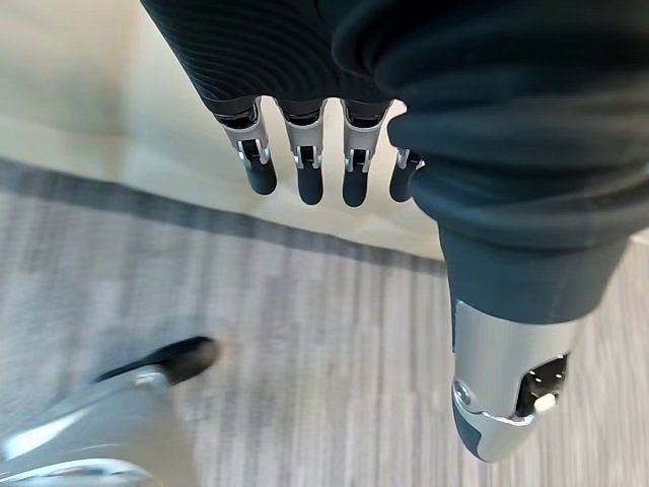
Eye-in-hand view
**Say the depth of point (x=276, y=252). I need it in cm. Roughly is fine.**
73 centimeters.

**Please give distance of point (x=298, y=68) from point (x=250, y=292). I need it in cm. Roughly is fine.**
63 centimeters.

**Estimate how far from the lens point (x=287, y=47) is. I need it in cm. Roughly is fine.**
7 centimeters.

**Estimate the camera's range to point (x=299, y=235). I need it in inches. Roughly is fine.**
30 inches.

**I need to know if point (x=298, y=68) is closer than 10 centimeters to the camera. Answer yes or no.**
Yes.

